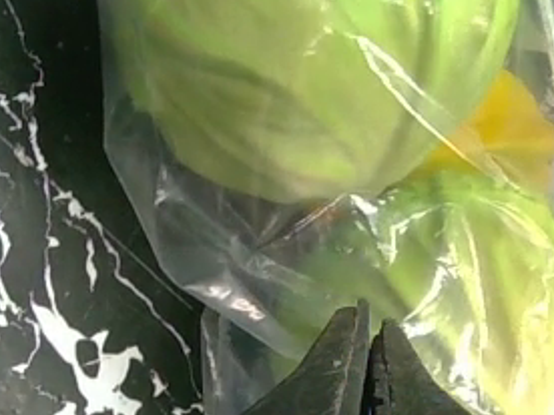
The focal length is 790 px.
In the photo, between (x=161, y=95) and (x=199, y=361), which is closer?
(x=161, y=95)

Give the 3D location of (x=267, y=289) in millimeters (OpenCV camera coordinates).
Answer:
(-2, 19, 185)

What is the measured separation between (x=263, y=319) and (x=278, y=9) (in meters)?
0.07

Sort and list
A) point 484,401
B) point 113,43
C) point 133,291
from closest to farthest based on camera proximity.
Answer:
point 484,401
point 113,43
point 133,291

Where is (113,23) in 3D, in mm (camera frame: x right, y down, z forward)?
(-35, -40, 180)

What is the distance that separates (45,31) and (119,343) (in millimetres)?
79

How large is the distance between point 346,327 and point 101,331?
0.09m

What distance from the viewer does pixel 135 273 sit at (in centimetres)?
21.0

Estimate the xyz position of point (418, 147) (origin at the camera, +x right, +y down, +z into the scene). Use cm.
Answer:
(3.1, -1.3, 17.2)

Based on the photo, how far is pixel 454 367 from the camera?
163 millimetres

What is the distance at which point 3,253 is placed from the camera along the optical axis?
184 mm

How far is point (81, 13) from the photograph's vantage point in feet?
0.68

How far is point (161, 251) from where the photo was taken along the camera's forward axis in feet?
0.66

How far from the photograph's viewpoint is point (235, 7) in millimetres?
162

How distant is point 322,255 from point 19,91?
0.08 meters

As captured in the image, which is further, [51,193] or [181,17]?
[51,193]

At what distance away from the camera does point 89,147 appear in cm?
20.5

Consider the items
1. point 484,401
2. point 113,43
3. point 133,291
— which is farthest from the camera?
point 133,291

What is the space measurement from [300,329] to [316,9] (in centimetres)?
7.1

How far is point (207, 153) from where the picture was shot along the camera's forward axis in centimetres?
17.7

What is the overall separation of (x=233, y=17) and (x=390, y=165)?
4.5 cm

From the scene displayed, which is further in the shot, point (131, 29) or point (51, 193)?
point (51, 193)

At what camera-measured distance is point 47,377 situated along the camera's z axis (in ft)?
0.61
